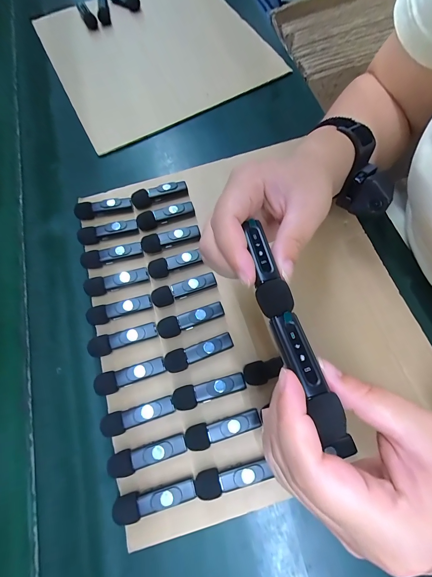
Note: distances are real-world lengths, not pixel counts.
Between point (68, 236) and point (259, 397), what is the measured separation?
264 millimetres

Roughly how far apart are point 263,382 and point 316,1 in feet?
2.48

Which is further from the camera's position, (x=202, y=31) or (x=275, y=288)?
(x=202, y=31)

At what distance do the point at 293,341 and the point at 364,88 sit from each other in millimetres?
317

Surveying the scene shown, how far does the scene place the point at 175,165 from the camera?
363mm

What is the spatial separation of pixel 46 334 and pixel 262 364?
0.732ft

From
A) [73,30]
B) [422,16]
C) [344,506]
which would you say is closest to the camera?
[344,506]

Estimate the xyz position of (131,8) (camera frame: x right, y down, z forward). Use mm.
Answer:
(-137, -455, 464)

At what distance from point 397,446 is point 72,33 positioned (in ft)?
2.23

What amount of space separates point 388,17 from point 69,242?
2.354 feet

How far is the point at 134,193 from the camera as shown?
32.8cm

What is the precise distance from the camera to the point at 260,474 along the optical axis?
0.733ft

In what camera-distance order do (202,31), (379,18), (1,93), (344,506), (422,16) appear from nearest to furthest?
(344,506)
(422,16)
(379,18)
(202,31)
(1,93)

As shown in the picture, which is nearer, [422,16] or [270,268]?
[270,268]

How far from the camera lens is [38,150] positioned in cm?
38.3

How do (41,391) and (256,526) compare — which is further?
(41,391)

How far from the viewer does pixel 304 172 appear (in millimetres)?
195

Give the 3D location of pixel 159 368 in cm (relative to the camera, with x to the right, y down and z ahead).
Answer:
(-5.1, 7.3, 26.0)

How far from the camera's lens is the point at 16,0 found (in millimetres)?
532

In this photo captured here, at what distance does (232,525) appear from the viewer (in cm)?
22.4

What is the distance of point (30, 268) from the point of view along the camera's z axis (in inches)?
13.05

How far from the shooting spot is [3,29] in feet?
2.04

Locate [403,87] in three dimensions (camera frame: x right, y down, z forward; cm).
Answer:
(18.9, -20.2, 28.8)
